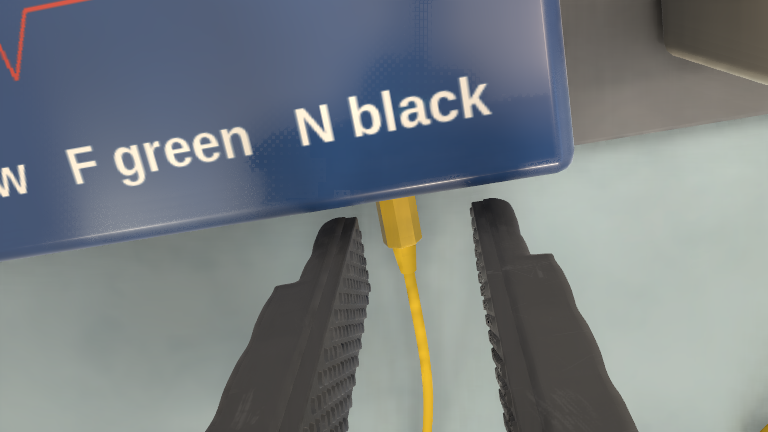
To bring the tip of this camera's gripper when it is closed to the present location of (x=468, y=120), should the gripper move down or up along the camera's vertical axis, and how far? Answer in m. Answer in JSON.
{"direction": "up", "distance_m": 0.031}

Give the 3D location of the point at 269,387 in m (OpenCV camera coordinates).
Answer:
(-0.020, 0.029, 0.121)

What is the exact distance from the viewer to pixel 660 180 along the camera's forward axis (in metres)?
0.257

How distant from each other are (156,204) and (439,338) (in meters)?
0.146

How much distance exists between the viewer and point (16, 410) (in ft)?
0.999

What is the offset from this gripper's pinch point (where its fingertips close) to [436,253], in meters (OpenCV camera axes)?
(0.010, 0.005, 0.063)

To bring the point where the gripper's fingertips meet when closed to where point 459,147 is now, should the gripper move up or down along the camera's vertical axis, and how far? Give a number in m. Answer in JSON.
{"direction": "up", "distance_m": 0.025}

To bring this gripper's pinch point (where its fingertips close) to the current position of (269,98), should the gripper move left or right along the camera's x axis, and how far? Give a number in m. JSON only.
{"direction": "left", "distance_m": 0.037}

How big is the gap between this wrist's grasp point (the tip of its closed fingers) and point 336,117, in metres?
0.060

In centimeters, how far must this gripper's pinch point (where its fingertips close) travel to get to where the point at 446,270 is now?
6.7

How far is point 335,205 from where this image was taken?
6.68 inches

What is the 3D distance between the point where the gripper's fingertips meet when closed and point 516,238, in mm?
44

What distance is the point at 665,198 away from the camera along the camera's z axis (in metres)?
0.259

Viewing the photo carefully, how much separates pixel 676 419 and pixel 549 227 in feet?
0.332

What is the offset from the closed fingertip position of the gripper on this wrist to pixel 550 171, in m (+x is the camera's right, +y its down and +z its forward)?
(0.029, -0.019, -0.043)

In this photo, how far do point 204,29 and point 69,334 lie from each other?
0.608 ft

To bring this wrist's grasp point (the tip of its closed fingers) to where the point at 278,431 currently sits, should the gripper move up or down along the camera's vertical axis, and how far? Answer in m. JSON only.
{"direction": "down", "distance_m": 0.025}

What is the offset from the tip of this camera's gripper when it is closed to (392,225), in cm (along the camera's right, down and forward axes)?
(-0.8, -0.6, 0.7)

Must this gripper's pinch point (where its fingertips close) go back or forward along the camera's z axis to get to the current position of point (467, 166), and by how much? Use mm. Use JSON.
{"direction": "back", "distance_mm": 44}

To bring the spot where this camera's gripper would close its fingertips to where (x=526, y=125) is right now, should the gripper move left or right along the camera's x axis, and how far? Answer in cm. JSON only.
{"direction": "right", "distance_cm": 2.2}
